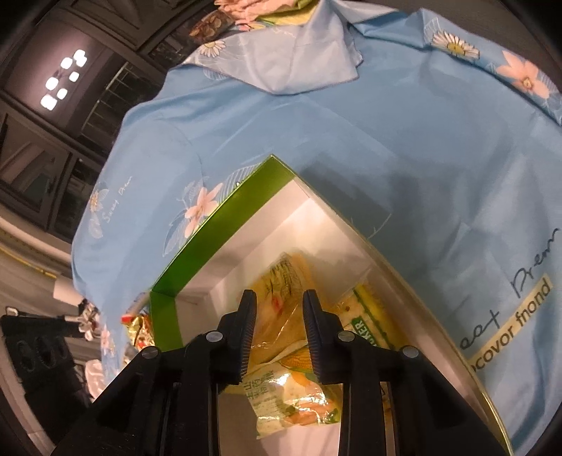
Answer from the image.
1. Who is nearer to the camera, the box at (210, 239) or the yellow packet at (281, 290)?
The yellow packet.
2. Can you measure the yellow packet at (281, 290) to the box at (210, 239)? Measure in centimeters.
8.9 centimeters.
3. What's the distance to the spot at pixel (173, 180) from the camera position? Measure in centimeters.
46.6 centimeters.
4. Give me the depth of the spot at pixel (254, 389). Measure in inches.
5.6 inches.
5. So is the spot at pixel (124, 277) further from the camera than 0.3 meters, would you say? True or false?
True.
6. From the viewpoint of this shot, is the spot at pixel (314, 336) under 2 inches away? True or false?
False.
